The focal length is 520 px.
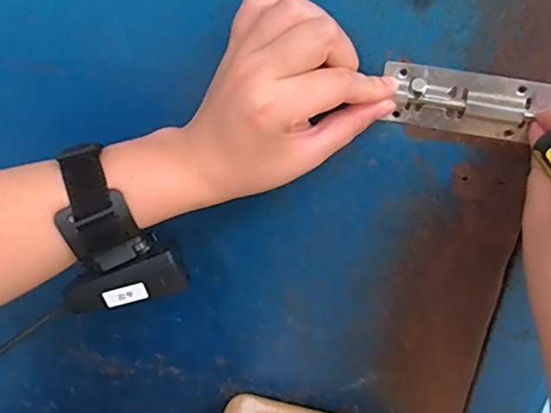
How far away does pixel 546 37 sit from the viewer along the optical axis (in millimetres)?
259

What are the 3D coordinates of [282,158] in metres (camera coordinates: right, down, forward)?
(0.004, -0.025, 0.275)

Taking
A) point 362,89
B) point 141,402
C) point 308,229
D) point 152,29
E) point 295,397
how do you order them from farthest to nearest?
point 141,402
point 295,397
point 308,229
point 152,29
point 362,89

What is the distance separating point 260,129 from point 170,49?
0.306ft

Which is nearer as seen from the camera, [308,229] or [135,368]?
[308,229]

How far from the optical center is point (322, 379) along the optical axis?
39.9cm

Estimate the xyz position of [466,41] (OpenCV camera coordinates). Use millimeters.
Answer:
(101, -87, 271)

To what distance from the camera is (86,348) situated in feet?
1.462

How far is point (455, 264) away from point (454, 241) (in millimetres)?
17

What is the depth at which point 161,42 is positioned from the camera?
30.9cm

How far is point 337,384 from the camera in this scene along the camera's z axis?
397 millimetres

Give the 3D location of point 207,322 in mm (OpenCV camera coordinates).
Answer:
(-52, 89, 400)

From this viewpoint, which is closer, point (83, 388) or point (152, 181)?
point (152, 181)

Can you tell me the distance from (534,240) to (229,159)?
155 millimetres

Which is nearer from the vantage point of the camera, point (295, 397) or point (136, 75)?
point (136, 75)

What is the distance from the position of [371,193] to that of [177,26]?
0.495 feet

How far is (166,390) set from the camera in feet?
1.442

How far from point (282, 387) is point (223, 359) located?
0.171ft

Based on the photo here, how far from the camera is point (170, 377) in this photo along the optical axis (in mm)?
436

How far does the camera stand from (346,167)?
1.055ft

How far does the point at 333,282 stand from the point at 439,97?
0.145 metres

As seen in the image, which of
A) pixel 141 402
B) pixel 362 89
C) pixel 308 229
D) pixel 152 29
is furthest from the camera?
pixel 141 402

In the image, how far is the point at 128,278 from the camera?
30.6 centimetres
